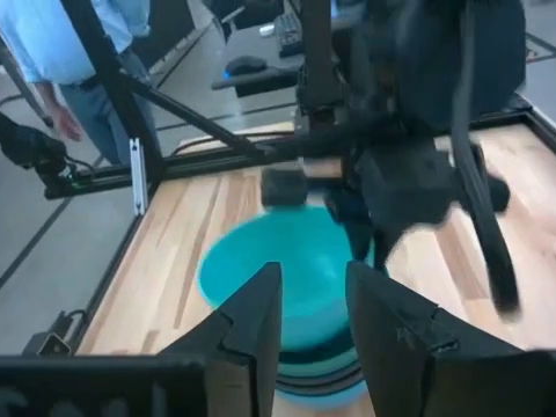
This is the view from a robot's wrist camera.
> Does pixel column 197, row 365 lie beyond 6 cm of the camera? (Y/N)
N
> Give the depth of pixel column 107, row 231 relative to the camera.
approximately 215.3 cm
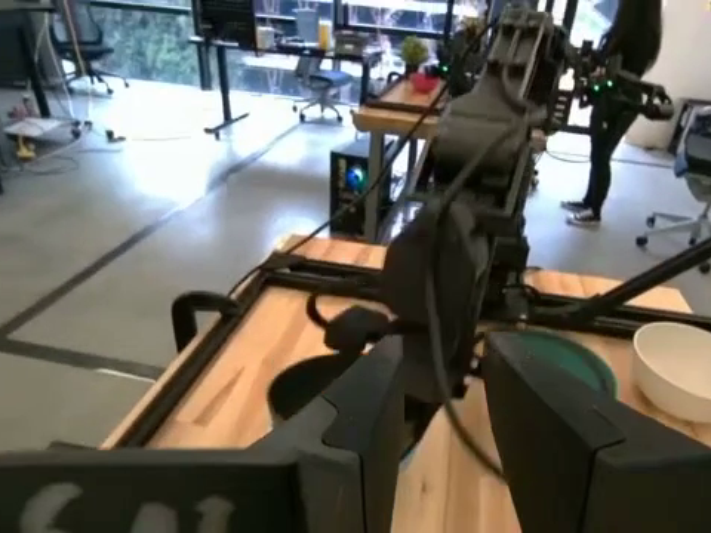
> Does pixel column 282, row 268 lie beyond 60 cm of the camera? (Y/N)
Y
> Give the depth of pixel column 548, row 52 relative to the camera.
approximately 41.3 cm
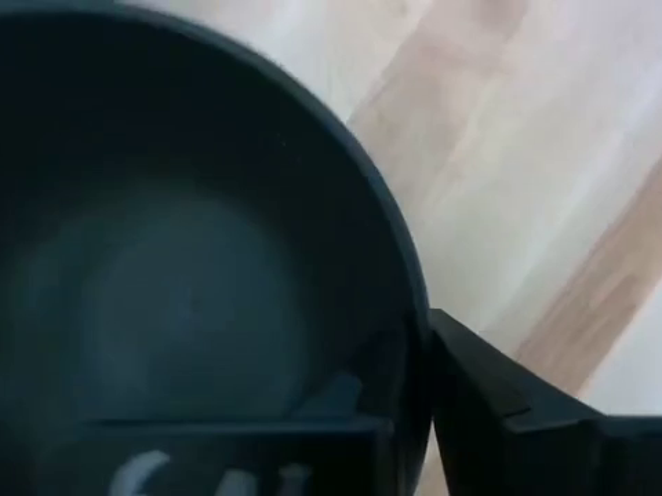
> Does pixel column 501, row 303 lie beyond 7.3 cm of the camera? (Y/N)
Y
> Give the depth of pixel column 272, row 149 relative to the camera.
approximately 12.4 cm
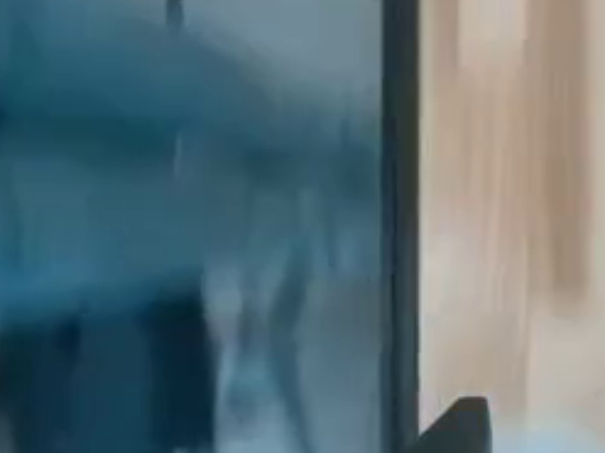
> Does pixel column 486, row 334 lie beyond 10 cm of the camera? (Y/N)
Y
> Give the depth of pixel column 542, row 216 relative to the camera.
approximately 28.4 cm
